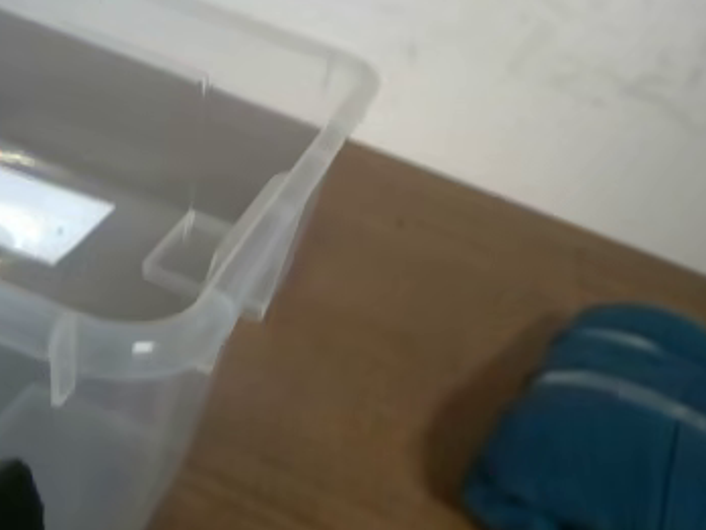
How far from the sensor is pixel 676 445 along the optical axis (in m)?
0.274

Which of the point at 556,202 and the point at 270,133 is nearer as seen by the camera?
the point at 270,133

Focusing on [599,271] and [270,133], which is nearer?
[270,133]

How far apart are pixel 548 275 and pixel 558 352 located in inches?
6.81

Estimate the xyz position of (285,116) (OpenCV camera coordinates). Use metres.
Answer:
(-0.039, -0.086, 0.380)

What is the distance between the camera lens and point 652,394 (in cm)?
30.5

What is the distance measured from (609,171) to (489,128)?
0.378ft

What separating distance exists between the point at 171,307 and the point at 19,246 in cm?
9.1

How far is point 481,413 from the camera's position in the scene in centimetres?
37.1

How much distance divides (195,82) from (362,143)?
27.0 centimetres

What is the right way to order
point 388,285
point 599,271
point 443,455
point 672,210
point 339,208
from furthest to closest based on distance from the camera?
point 672,210
point 599,271
point 339,208
point 388,285
point 443,455

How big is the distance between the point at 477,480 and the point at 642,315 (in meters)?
0.164

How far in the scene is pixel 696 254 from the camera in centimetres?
61.7

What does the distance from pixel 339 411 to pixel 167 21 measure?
23.5cm

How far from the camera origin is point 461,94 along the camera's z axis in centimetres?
59.2

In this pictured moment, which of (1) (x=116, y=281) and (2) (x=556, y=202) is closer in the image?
(1) (x=116, y=281)

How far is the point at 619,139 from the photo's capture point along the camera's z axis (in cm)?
58.1

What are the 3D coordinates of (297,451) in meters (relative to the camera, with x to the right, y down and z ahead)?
(-0.026, 0.088, 0.311)

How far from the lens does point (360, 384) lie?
14.21 inches

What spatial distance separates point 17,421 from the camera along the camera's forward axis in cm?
18.5

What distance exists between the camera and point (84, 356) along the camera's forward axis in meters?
0.156

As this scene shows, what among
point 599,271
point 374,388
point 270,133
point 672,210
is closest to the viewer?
point 374,388

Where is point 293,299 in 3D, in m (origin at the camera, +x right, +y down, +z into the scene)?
(-0.037, 0.021, 0.405)
